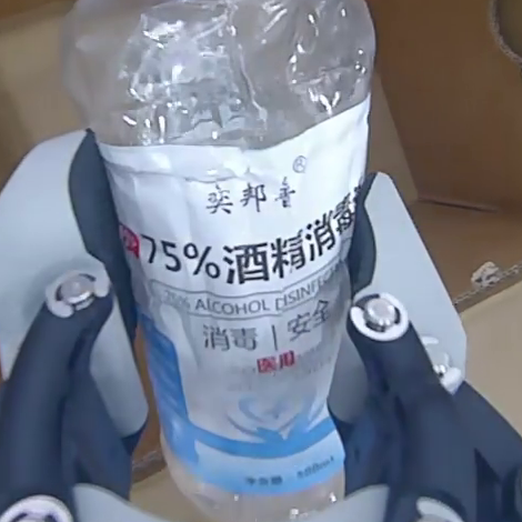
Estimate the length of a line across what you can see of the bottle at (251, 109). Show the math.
Physical span ≈ 5.7 cm
Edge pixels: (98, 150), (372, 77)
Span in the image = √((372 - 98)² + (150 - 77)²) = 284 px
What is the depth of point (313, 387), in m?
0.127
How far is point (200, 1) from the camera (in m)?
0.093
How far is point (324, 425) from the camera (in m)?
0.133
